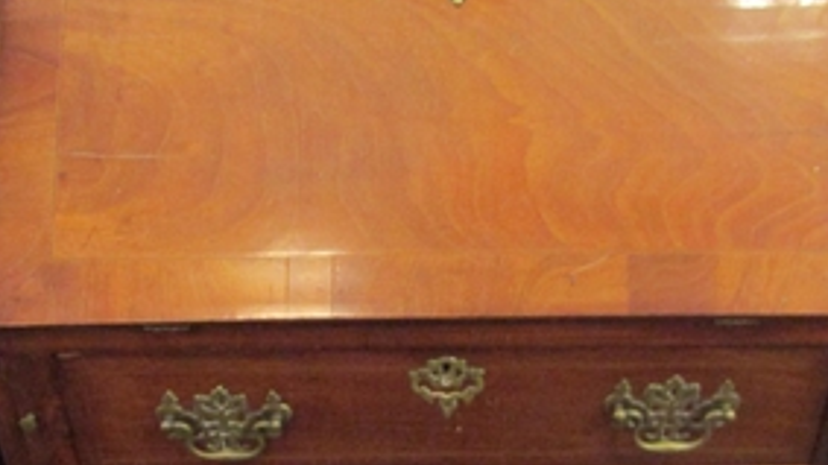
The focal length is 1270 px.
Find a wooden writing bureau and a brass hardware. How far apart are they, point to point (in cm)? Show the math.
Wooden writing bureau: at (449, 317), depth ≈ 96.0 cm
Brass hardware: at (671, 413), depth ≈ 102.3 cm
Difference in the image plane ≈ 19.7 cm
Depth difference = 102.3 − 96.0 = 6.3 cm
Straight-line distance = √(difference in the image plane² + depth difference²) = √(19.7² + 6.3²) = 20.7 cm
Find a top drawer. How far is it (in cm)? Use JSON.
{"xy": [425, 405], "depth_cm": 101.9}
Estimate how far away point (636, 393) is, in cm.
101.6
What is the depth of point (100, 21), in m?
1.002
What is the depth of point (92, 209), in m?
0.974
